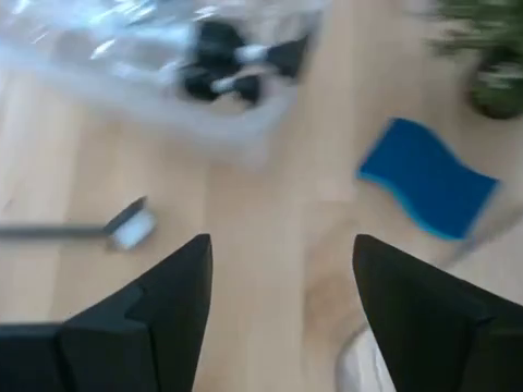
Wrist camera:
Q: To close up the packing gap between the gripper and the sponge, which direction should the sponge be pushed, as seen from the camera, right or left? Format: JSON
A: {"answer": "left"}
Q: A stop to keep the sponge from being dragged toward the gripper should go on which side of the sponge, left or right, in the camera's view? Format: JSON
A: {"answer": "left"}
